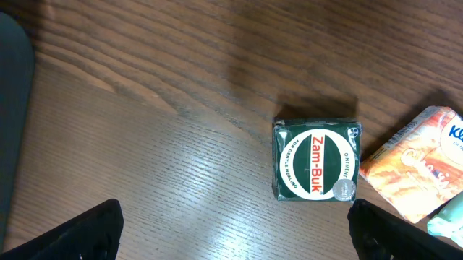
[request] Splitting the photo down the middle, which half would be safe to throw away if the orange packet near (x=409, y=173) is needed, left or right?
[reply] left
[request] If the camera were rotated 180 degrees about its viewing axis, would the orange packet near (x=409, y=173) appear to the left of the gripper?
[reply] yes
